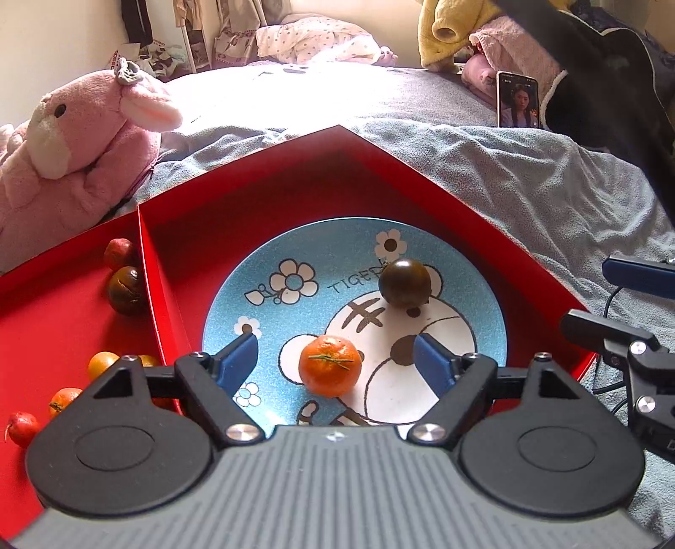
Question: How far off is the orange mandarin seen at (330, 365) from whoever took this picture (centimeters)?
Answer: 18.0 cm.

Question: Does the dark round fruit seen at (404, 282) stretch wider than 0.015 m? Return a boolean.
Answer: True

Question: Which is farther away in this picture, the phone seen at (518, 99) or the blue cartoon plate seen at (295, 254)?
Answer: I think the phone.

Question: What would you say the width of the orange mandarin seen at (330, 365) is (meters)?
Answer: Best guess: 0.038 m.

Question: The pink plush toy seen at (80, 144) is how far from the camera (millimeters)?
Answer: Depth: 283 mm.

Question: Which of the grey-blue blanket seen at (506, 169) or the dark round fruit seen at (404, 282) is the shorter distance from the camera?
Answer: The dark round fruit is in front.

